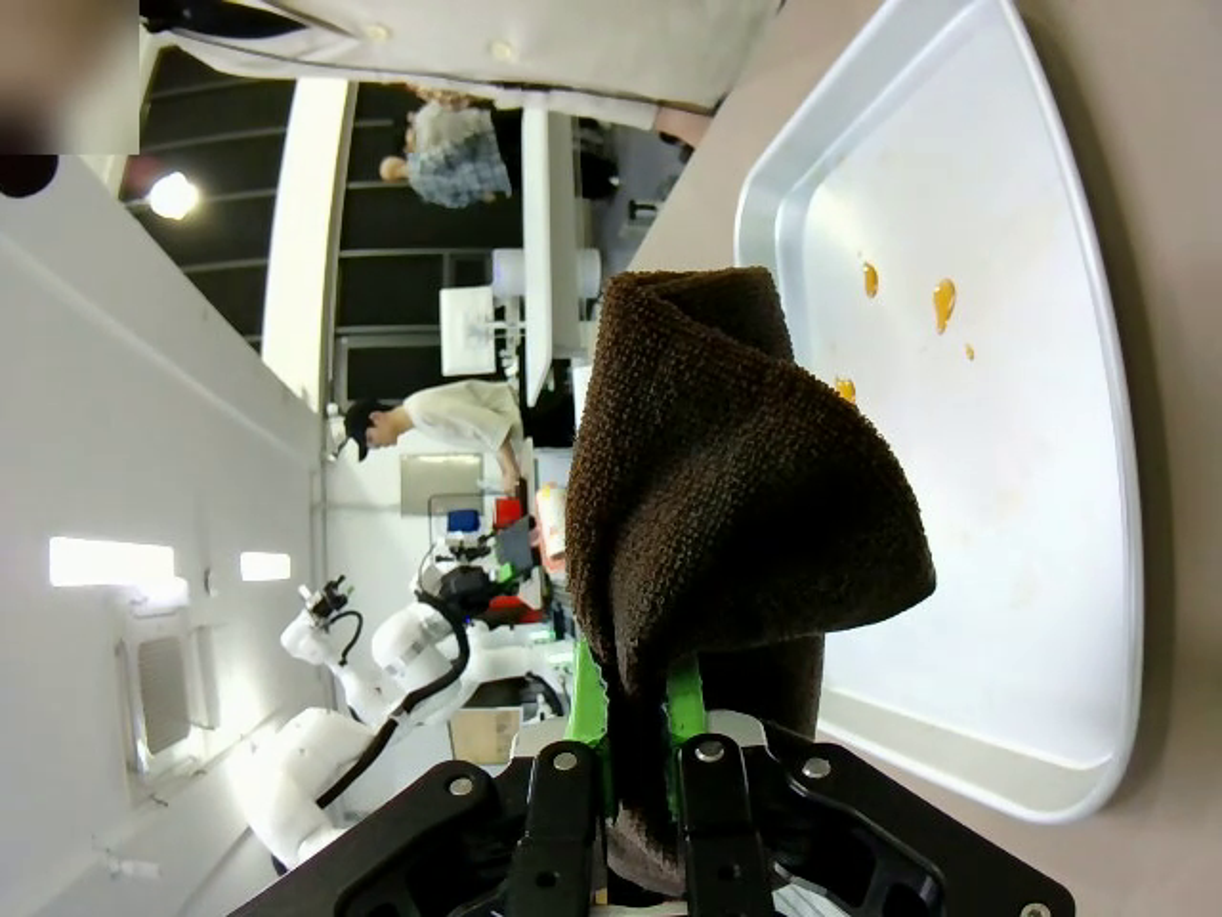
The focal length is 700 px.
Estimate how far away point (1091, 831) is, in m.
0.194
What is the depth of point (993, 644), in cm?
26.5
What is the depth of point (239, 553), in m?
3.686
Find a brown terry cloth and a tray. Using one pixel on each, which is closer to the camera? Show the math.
Brown terry cloth: pixel (745, 516), depth ≈ 11.4 cm
Tray: pixel (923, 167), depth ≈ 29.7 cm
Depths: 11.4 < 29.7
Closer: brown terry cloth
